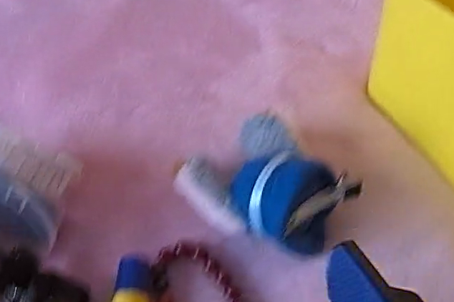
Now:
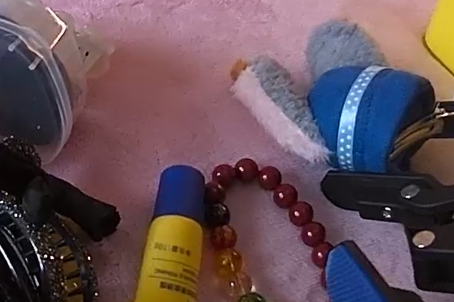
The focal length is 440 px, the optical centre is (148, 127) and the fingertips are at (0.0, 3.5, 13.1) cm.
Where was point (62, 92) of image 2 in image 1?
[46, 215]
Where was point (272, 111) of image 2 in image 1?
[201, 200]
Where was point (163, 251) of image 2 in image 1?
out of view
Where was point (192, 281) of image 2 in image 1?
out of view
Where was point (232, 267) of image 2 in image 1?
out of view
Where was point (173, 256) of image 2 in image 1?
out of view
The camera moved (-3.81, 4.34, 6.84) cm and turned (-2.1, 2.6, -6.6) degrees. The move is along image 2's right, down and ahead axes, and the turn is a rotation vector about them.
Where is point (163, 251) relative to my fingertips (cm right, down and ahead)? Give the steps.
In image 1: out of view, so can't triangulate
Depth by eye ~ 13.5 cm
Right of the camera = (x - centre x) * depth / focal length = (163 - 148) * 13.5 / 440 = 0.5 cm
Down from the camera = (y - centre y) * depth / focal length = (251 - 127) * 13.5 / 440 = 3.8 cm
Offset = (right, down, depth) - fingertips = (0.5, 3.8, 13.5) - (0.0, 3.5, 13.1) = (0.5, 0.3, 0.4) cm
Between the fingers? yes
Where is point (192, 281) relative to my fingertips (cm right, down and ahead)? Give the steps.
In image 1: out of view, so can't triangulate
Depth by eye ~ 13.2 cm
Right of the camera ~ 1.4 cm
Down from the camera ~ 4.9 cm
Offset = (right, down, depth) - fingertips = (1.4, 4.9, 13.2) - (0.0, 3.5, 13.1) = (1.4, 1.4, 0.1) cm
Between the fingers? maybe
